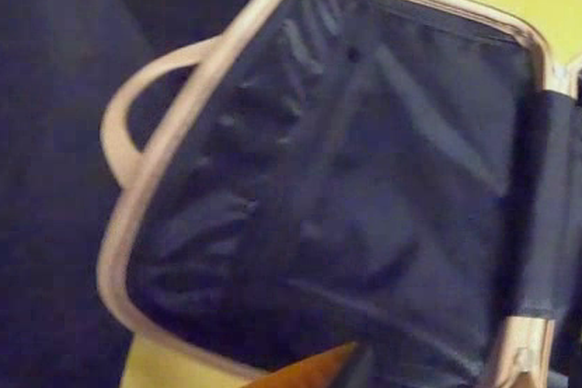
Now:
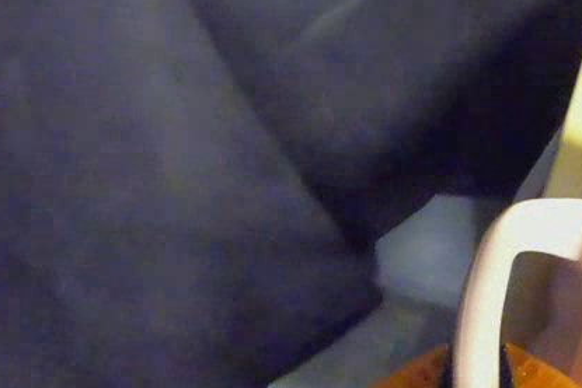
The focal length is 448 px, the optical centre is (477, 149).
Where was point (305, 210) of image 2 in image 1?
hidden
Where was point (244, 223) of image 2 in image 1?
hidden
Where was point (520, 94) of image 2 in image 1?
hidden
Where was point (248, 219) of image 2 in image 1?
hidden
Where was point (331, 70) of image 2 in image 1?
out of view
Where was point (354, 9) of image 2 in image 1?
out of view
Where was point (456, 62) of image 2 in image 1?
out of view
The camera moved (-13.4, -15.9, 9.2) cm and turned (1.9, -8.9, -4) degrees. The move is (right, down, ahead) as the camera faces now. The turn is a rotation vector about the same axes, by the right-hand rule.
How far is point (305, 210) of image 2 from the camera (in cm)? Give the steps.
In image 1: hidden, so can't triangulate
Depth by eye: about 45.2 cm
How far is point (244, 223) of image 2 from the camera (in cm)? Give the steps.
In image 1: hidden, so can't triangulate
Depth by eye: about 39.5 cm
